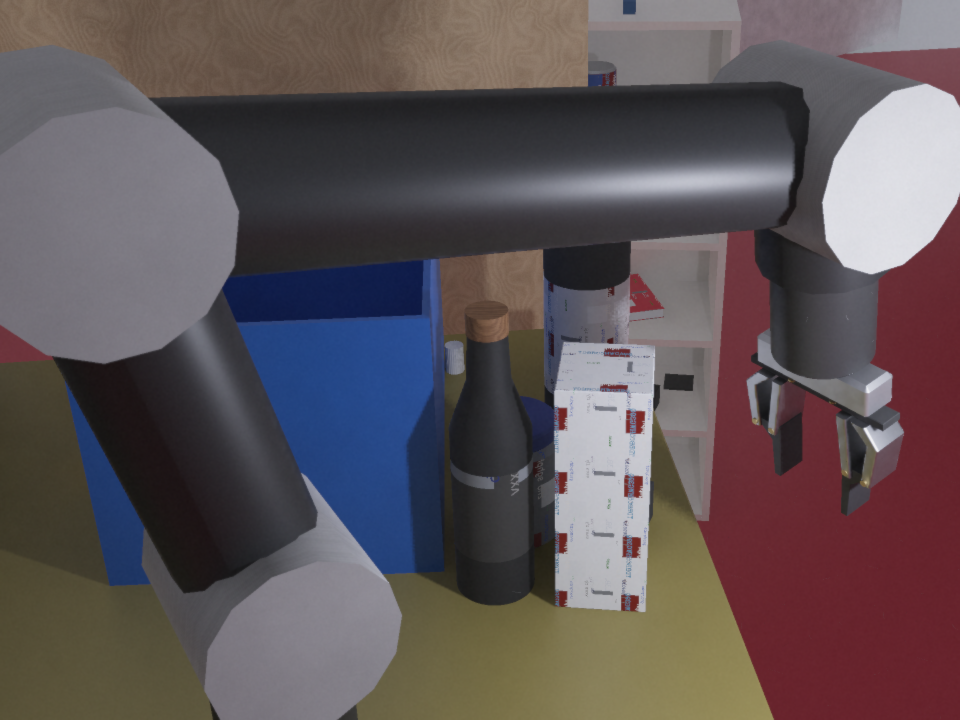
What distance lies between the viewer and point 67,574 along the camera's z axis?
98.2cm

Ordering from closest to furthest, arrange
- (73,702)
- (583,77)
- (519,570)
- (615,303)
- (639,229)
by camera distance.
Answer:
1. (639,229)
2. (73,702)
3. (519,570)
4. (615,303)
5. (583,77)

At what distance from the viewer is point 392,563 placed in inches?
37.98

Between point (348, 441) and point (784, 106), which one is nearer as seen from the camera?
point (784, 106)

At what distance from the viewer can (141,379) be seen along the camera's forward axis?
0.536m

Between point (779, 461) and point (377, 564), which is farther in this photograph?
point (377, 564)

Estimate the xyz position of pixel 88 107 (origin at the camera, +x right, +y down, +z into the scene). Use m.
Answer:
(-0.146, -0.094, 0.466)

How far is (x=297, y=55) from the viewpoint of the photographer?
1488mm

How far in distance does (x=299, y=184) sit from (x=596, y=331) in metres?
0.577

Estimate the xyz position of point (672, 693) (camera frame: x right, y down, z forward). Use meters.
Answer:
(0.130, 0.226, 0.845)

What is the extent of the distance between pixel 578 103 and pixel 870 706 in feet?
5.675

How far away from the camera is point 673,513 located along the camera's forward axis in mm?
1027

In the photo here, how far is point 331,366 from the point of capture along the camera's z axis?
0.881 m

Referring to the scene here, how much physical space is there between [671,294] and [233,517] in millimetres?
2020

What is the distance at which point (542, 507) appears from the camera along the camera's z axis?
0.969 metres

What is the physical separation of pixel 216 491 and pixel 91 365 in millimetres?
85

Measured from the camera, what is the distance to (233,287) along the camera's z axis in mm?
1261

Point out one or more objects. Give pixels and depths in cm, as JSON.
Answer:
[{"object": "cap", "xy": [454, 357], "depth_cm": 123.9}, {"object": "bottle", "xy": [491, 468], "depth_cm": 87.4}]
